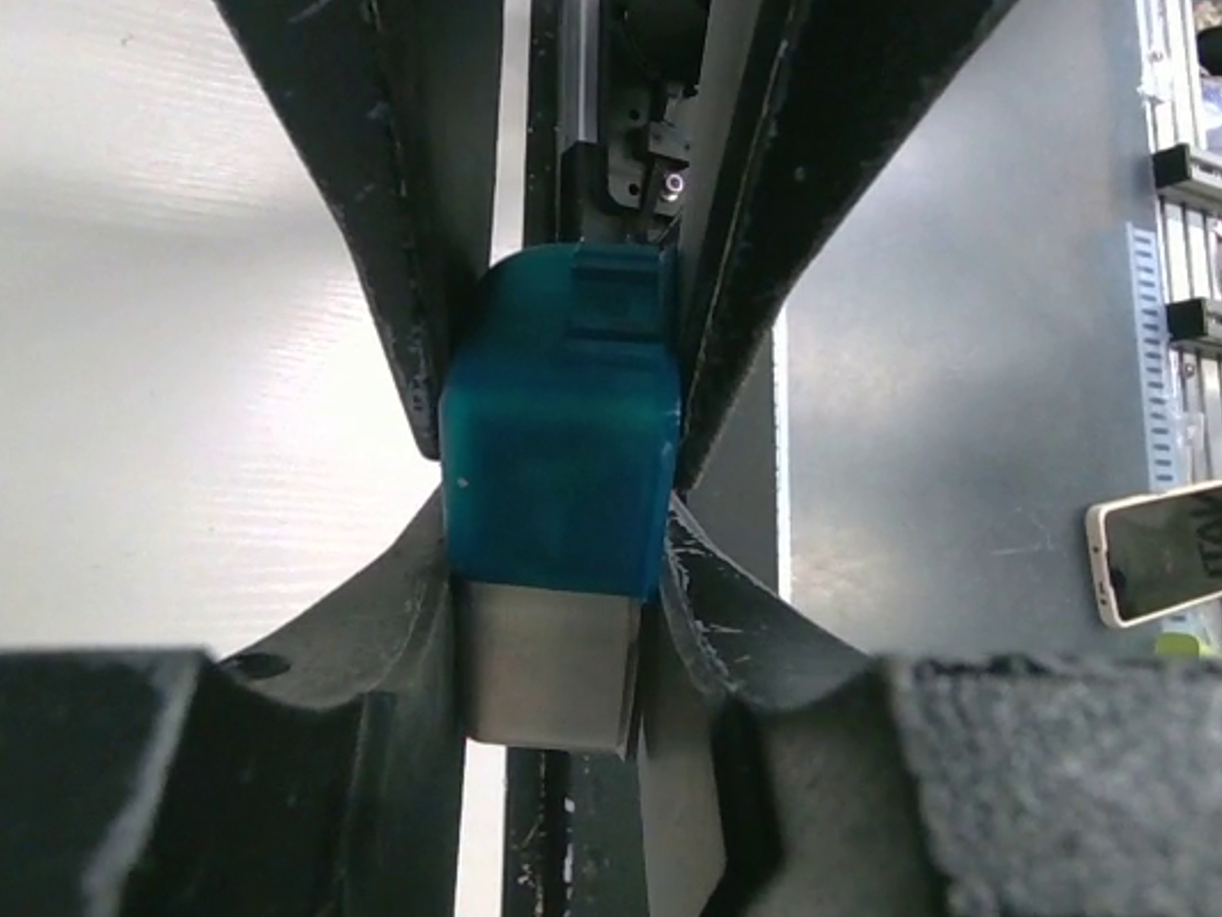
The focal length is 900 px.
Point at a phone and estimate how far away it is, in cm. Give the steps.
Location: (1165, 550)
Edge pixels: (1154, 495), (1177, 612)
Apparent span = sqrt((1177 - 1154)**2 + (612 - 495)**2) = 119 px
Real span ~ 8.0 cm
Depth = focal length * real span / apparent span = 900 * 8.0 / 119 = 60.5 cm
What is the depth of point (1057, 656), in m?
0.56
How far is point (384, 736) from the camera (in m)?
0.06
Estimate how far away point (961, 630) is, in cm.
52.3
